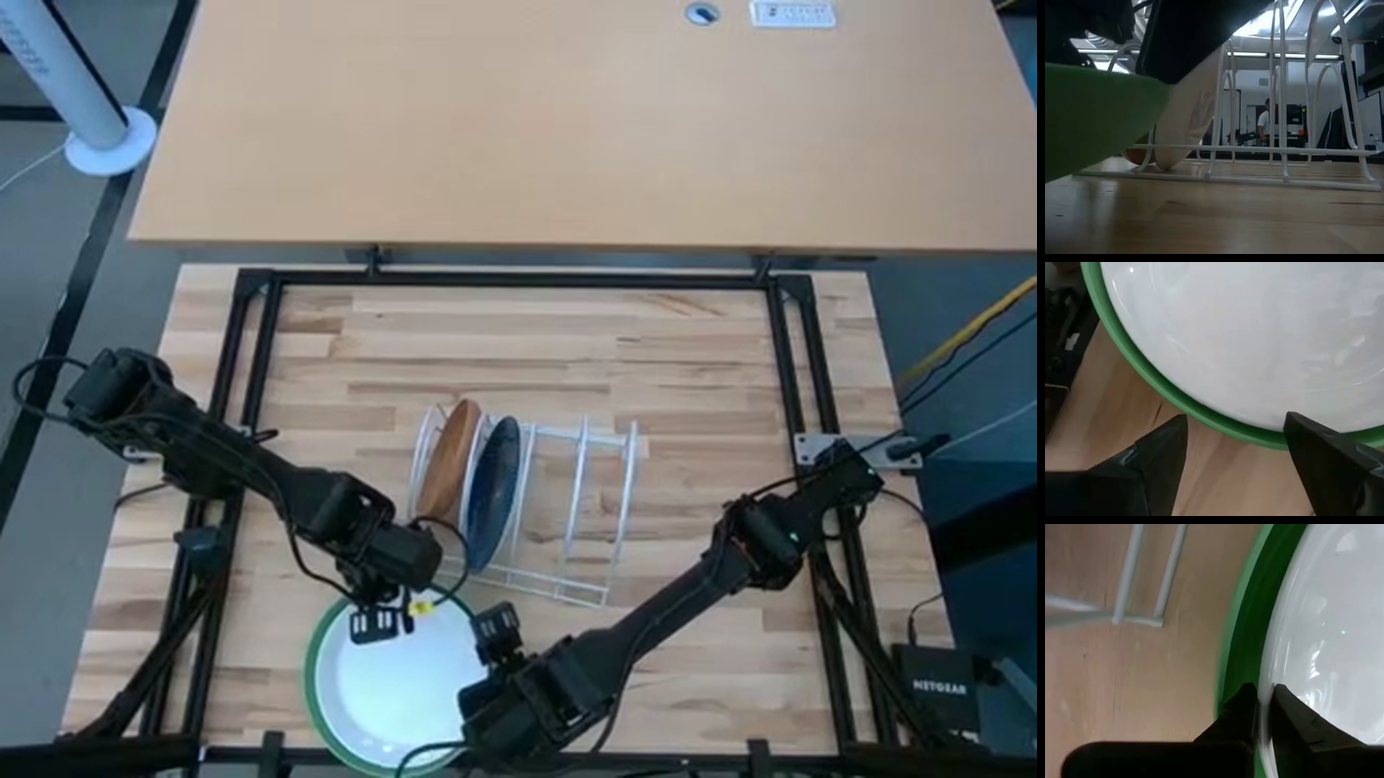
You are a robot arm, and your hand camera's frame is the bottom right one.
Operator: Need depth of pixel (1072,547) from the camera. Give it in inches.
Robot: Roughly 5.3 in
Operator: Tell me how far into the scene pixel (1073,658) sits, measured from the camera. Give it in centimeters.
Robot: Roughly 15.0 cm
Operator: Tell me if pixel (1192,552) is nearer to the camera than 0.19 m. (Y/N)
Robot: Y
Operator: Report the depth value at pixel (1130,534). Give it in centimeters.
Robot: Roughly 13.7 cm
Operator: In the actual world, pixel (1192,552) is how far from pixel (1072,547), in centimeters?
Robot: Roughly 6.4 cm
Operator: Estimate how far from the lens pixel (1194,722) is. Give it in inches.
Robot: Roughly 6.9 in
